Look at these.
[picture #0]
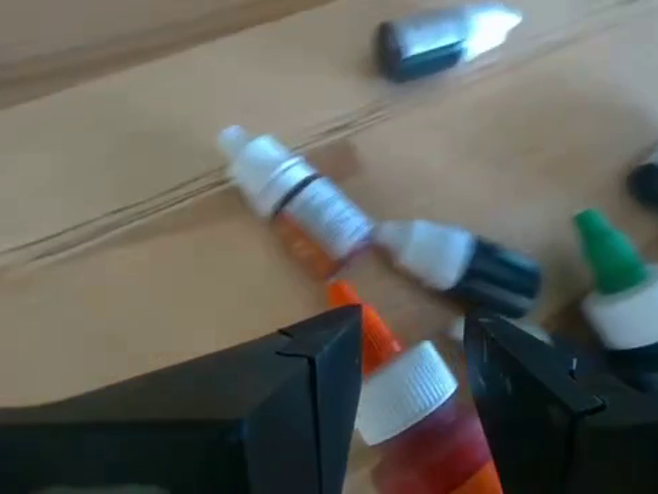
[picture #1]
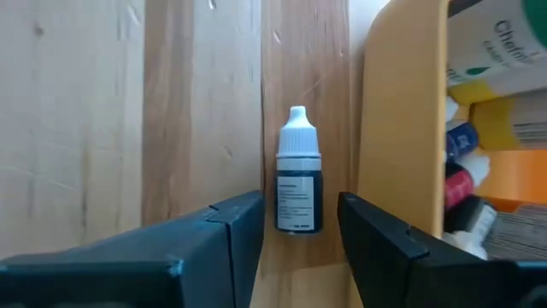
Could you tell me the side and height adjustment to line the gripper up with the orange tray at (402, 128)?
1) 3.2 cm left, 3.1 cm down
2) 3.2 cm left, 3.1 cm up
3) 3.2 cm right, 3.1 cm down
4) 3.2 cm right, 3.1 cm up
4)
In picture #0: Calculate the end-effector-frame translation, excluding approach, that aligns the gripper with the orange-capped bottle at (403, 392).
0.4 cm left, 1.3 cm down.
